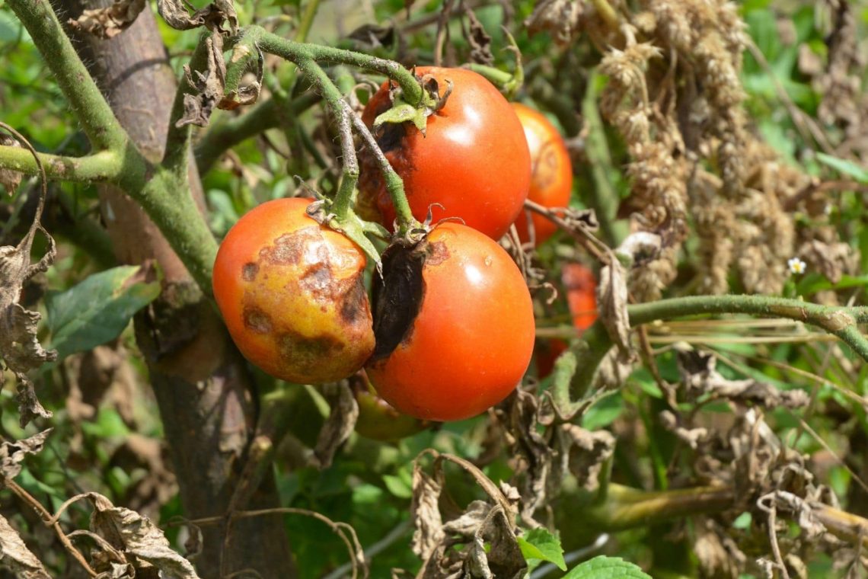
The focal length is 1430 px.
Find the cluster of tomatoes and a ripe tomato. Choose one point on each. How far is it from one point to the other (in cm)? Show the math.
Cluster of tomatoes: at (425, 278), depth ~ 46.3 cm
Ripe tomato: at (451, 324), depth ~ 45.9 cm
Difference in the image plane ~ 1.7 cm
Depth difference = 46.3 - 45.9 = 0.4 cm
Distance = sqrt(difference in the image plane**2 + depth difference**2) = sqrt(1.7**2 + 0.4**2) = 1.7 cm
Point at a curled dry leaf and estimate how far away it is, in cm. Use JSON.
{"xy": [732, 390], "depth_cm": 59.8}
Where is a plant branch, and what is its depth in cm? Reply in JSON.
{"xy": [340, 57], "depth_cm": 45.5}
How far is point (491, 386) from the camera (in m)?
0.47
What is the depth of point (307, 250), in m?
0.45
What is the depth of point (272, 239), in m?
0.45
